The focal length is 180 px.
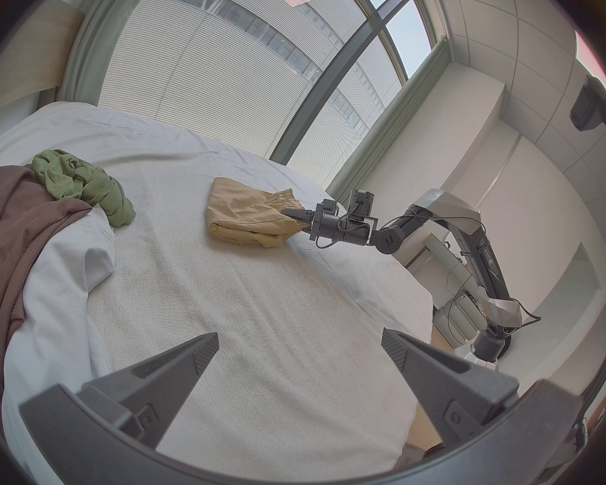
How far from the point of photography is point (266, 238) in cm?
35.0

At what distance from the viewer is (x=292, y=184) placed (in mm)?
1002

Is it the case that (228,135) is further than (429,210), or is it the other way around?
(228,135)

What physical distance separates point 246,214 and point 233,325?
0.235 m

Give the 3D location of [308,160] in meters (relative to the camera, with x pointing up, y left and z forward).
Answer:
(0.783, -0.060, 1.600)

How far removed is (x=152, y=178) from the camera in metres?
0.309

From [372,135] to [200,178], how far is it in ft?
5.984

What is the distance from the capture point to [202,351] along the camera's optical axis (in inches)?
2.85

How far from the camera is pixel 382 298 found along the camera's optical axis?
0.510 metres

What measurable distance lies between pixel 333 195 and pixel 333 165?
0.340m

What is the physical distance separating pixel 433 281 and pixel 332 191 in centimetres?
188.5

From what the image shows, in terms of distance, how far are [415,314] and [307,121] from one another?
146.7 centimetres

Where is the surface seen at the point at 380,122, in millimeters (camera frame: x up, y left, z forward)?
(1260, -822, 1551)

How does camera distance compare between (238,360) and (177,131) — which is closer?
(238,360)

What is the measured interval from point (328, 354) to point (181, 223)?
0.342 metres

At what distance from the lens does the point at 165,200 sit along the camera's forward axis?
0.290 meters

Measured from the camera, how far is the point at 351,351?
283 mm

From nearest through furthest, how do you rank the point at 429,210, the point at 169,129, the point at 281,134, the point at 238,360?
the point at 238,360
the point at 429,210
the point at 169,129
the point at 281,134

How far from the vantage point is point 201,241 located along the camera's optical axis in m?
0.279

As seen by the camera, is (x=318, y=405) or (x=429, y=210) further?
(x=429, y=210)

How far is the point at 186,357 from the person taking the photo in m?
0.059

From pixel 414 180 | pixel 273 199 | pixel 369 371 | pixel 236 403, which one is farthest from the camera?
pixel 414 180

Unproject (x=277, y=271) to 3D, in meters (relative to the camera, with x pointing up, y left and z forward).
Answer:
(-0.057, 0.051, 0.342)
